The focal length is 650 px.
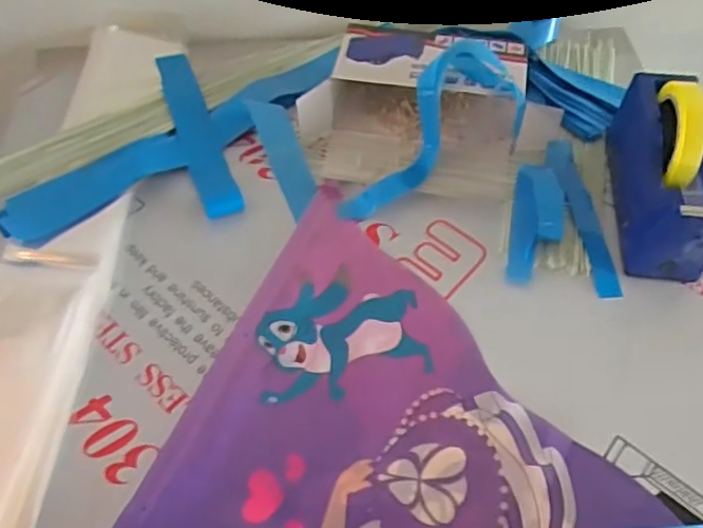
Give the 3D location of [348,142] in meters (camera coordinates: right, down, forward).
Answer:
(-0.003, -0.141, 0.753)

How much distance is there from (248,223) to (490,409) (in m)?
0.309

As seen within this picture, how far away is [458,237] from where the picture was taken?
2.224ft

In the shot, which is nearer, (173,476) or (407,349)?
(173,476)

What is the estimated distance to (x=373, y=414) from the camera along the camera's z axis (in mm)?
566

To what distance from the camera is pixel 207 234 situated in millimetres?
677

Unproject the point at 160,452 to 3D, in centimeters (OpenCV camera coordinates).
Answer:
(-15.8, 15.6, 54.0)

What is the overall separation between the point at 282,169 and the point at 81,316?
0.263m

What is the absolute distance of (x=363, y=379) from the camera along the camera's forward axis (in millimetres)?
585

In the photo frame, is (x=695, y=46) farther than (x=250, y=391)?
Yes

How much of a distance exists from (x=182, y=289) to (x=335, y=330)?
0.522 feet

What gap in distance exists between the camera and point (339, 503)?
1.708ft

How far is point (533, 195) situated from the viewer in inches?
25.84

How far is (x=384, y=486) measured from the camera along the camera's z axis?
0.527 meters

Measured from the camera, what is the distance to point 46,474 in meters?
0.528

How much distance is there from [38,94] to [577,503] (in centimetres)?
76.5

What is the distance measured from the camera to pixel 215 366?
589 mm

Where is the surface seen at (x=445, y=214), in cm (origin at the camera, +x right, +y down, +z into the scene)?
(10.0, -5.2, 69.0)

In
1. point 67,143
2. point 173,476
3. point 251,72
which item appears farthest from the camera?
point 251,72

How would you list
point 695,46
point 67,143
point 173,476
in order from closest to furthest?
point 173,476 < point 67,143 < point 695,46

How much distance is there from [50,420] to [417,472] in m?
0.313

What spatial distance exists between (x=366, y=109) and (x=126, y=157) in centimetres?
28.4

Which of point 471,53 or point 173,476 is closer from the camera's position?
point 173,476
